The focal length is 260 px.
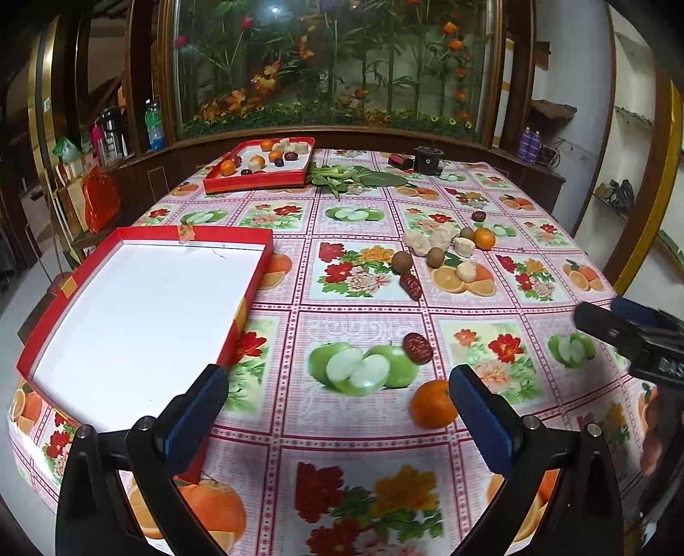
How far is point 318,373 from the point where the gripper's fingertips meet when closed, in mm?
70

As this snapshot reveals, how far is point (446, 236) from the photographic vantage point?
306 millimetres

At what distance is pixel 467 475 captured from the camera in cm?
12.9

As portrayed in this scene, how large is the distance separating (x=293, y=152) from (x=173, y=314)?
1.583ft

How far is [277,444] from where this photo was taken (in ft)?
0.489

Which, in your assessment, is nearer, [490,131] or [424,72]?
[424,72]

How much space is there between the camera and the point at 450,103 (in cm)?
111.6

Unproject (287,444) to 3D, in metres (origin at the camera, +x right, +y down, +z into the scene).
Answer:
(-0.034, 0.102, 0.150)

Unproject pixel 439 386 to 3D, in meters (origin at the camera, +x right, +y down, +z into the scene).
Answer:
(0.065, 0.063, 0.154)

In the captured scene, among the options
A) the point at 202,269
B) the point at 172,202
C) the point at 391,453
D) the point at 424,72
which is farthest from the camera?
the point at 424,72

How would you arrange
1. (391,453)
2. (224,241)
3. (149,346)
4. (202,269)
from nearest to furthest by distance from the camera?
1. (391,453)
2. (149,346)
3. (202,269)
4. (224,241)

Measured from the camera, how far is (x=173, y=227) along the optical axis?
0.289m

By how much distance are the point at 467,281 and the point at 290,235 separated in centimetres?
22.6

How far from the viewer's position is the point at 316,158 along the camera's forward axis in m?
0.600

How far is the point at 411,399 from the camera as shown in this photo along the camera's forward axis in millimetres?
177

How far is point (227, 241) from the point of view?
0.985ft

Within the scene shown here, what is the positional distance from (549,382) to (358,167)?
1.701 ft

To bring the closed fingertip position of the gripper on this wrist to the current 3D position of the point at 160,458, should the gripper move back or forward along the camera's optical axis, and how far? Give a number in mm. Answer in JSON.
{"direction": "back", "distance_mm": 79}

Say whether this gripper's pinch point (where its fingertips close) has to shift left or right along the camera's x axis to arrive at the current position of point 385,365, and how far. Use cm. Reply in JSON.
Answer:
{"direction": "right", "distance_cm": 3.7}

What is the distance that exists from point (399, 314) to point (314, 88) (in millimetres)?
1350

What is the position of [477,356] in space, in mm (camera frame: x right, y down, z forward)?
(122, 59, 204)

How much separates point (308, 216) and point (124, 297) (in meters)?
0.274

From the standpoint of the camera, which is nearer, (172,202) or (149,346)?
(149,346)

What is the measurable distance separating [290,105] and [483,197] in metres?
1.142

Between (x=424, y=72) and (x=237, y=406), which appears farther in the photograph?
(x=424, y=72)

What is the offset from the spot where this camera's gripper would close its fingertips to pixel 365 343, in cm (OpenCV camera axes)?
(2.2, 1.0, 8.5)

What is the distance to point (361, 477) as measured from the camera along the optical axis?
134mm
